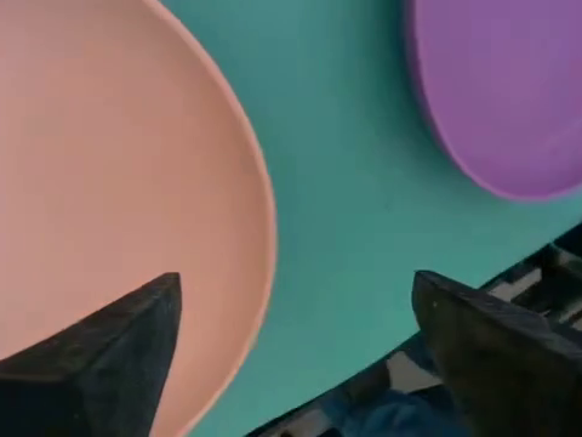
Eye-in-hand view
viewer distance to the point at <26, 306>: 0.132m.
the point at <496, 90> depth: 0.186m.
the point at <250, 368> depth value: 0.190m.
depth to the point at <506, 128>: 0.196m.
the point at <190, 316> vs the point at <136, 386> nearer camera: The point at <136, 386>.
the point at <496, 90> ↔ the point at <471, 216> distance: 0.065m.
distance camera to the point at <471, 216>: 0.216m.
